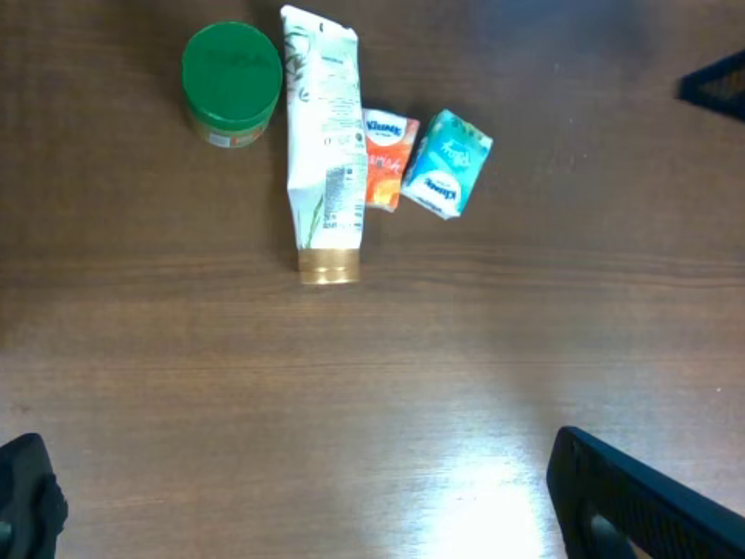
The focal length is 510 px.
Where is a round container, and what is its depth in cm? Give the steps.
Location: (232, 62)
Opposite edges: (183, 84), (281, 84)
Apparent size = 281 − 183 = 98 px
True size ≈ 6.3 cm
Distance from the camera = focal length × true size / apparent size = 510 × 6.3 / 98 = 32.8 cm
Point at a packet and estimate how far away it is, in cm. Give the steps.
Location: (390, 129)
Opposite edges: (367, 205), (392, 116)
Apparent size = √((392 − 367)² + (205 − 116)²) = 92 px
True size ≈ 7.6 cm
Distance from the camera = focal length × true size / apparent size = 510 × 7.6 / 92 = 42.1 cm
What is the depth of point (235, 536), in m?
0.42
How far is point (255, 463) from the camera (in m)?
0.42
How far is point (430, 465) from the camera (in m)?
0.45
